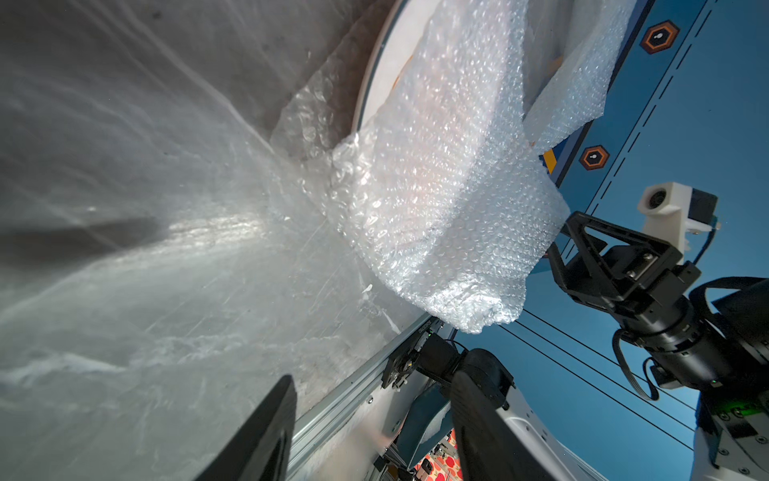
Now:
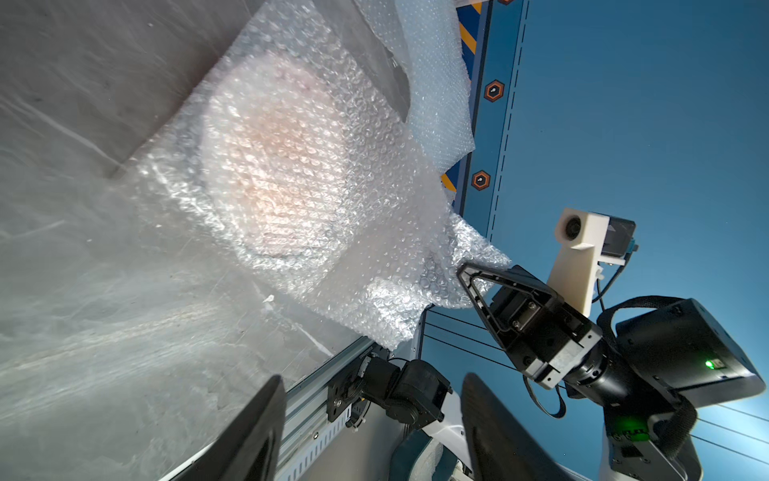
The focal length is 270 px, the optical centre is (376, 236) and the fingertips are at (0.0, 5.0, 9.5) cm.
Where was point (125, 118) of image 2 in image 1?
[274, 55]
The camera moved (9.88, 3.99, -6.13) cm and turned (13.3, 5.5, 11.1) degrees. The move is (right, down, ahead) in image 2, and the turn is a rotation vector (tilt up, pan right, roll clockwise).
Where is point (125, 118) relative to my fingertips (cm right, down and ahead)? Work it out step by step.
Match in image 1: (274, 55)
Lens distortion: small
Without the rotation = (274, 55) rotated by (-13.3, -5.5, -11.1) degrees = (231, 152)
Shift in x = 231 - 125 = 106 px
Pixels from centre = 231 - 376 = -145 px
Depth = (focal length × move right - pixels from centre × move ahead) / shift = (270 × 9.88 - (-145) × (-6.13)) / 106 = (2667.6 - 888.85) / 106 = 1778.75 / 106 = 16.8 cm
Right of the camera ≈ -15.6 cm
Down from the camera ≈ -6.9 cm
From the fingertips = (right, down, depth) - fingertips = (-15.6, -6.9, 16.8) - (0.0, 5.0, 9.5) = (-15.6, -11.9, 7.3) cm
If I closed now, would that point be between the fingertips? no
